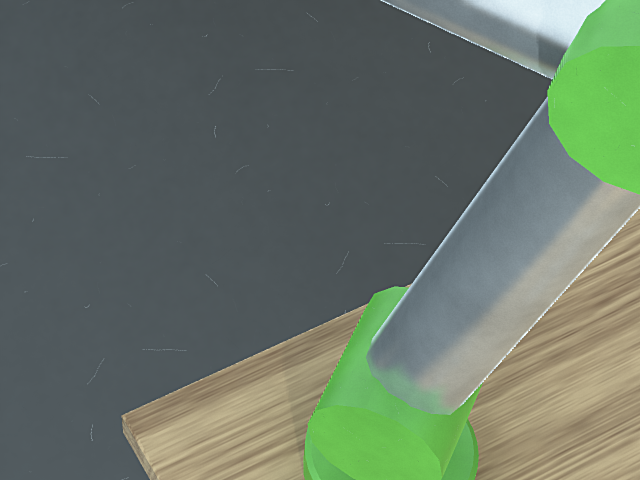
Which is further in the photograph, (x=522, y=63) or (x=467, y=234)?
(x=467, y=234)

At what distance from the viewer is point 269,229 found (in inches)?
91.89

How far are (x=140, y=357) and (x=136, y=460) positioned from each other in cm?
16.3

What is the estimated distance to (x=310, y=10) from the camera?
8.584ft

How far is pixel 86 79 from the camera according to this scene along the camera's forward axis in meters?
2.496

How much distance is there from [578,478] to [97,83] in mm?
1493

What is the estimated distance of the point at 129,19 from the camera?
258.2 centimetres

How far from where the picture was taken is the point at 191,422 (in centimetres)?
118.3

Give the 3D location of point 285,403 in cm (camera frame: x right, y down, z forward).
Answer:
(-2.6, 12.5, 119.7)

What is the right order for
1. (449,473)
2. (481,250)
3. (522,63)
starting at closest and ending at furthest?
(522,63) → (481,250) → (449,473)

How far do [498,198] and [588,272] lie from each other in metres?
0.453

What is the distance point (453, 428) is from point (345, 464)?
86mm

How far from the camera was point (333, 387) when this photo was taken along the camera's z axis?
3.423ft

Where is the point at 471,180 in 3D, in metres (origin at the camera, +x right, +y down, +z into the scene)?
(0.233, -0.092, 2.412)

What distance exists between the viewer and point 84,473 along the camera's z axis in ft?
6.801

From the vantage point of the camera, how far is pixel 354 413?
1021 mm

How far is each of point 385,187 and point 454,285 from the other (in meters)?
1.485

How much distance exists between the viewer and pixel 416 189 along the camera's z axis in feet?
7.858

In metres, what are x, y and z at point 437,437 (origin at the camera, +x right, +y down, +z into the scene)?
(0.077, 0.129, 1.023)

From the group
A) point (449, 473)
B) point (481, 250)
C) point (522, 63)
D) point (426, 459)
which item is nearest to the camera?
point (522, 63)

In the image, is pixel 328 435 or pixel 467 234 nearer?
pixel 467 234

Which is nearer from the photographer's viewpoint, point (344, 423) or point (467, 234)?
point (467, 234)

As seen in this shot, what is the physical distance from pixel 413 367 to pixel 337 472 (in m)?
0.170
